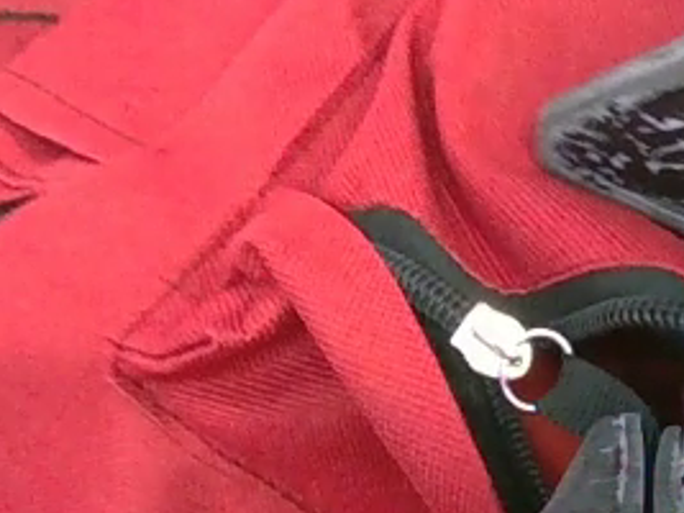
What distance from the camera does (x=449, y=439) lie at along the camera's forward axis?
0.17 metres

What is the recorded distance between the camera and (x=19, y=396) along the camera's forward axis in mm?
222

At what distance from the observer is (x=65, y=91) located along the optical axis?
264 millimetres

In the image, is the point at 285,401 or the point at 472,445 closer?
the point at 472,445

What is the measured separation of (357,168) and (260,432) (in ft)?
0.17

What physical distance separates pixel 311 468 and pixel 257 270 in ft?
0.12

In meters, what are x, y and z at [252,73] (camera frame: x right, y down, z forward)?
(-0.016, -0.037, 0.237)

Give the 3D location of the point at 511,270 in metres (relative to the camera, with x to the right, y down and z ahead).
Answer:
(0.029, 0.002, 0.188)

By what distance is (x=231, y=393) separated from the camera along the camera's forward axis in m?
0.21

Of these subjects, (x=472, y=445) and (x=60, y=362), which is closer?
(x=472, y=445)

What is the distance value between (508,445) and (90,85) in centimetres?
13.9

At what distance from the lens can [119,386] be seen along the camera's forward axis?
0.22m

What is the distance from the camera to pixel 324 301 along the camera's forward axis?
0.598 feet

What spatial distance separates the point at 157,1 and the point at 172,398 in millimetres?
103

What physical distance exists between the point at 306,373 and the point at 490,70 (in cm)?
6.3

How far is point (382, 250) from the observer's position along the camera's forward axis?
18.5 cm

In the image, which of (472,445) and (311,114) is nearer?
(472,445)

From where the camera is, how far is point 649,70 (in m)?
0.15

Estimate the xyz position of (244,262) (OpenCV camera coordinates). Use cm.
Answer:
(-1.6, 0.1, 21.3)

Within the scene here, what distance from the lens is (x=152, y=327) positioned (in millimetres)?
218

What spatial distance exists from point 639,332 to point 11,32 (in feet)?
0.67
